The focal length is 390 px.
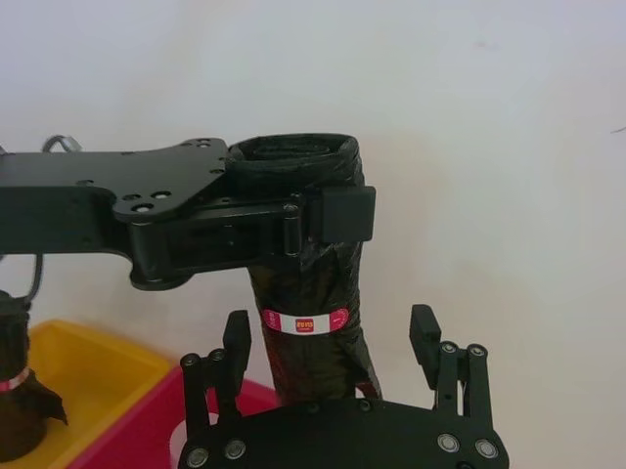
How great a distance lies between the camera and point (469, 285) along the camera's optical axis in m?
0.280

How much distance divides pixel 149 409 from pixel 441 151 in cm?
33.5

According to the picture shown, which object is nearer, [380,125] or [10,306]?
[380,125]

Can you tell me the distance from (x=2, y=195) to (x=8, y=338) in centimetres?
26.8

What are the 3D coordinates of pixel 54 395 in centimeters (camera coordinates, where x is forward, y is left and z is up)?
(36.9, 25.2, -15.6)

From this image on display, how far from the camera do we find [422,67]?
24.3 centimetres

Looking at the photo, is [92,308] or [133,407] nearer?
[133,407]

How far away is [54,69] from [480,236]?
0.397 meters

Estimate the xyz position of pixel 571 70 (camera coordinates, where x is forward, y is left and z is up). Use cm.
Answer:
(21.5, -14.5, 9.3)

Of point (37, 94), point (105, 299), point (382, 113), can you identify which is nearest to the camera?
point (382, 113)

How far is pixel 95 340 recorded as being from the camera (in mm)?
419

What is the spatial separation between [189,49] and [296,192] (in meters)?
0.233

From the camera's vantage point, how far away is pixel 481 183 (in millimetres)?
254

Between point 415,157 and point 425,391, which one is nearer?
point 415,157

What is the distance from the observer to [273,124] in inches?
11.51

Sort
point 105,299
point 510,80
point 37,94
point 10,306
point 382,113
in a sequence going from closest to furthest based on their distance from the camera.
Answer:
point 510,80
point 382,113
point 10,306
point 37,94
point 105,299

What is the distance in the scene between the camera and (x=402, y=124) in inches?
10.21

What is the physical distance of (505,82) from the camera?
0.752 feet

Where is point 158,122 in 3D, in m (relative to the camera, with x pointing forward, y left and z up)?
(0.330, 0.134, 0.097)

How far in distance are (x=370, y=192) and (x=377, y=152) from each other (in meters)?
0.153

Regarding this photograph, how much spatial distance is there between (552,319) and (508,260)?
0.053 m

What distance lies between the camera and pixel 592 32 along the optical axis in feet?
0.677

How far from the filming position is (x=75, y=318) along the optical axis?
0.464 m
